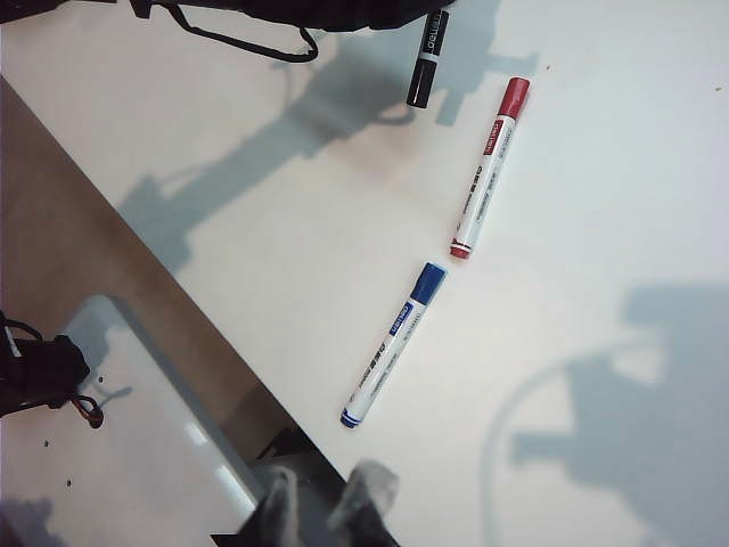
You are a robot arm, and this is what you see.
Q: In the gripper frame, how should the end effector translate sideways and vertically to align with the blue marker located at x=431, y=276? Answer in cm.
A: right: 5.0cm, then down: 13.0cm
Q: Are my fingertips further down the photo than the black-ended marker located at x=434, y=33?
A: yes
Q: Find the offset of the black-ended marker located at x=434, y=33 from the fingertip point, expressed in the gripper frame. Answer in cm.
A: right: 4.6cm, then up: 3.5cm, then forward: 32.8cm
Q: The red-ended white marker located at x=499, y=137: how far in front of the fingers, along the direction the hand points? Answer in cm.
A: about 33.2cm
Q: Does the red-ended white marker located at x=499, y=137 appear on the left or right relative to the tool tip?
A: right
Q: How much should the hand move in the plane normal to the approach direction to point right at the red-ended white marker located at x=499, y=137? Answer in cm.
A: right: 10.0cm, then down: 3.8cm
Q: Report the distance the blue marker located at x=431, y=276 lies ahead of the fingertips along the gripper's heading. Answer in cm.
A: about 27.8cm
